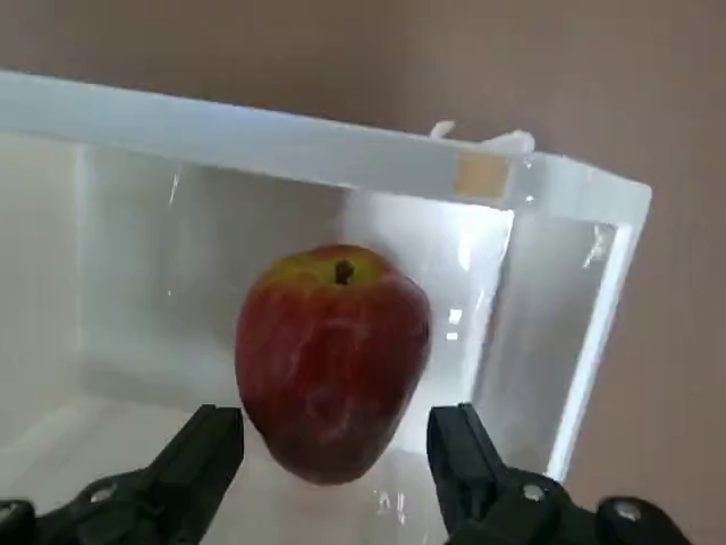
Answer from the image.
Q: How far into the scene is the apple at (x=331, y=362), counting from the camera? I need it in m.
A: around 0.130 m
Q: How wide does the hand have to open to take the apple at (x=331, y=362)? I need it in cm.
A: around 6.4 cm
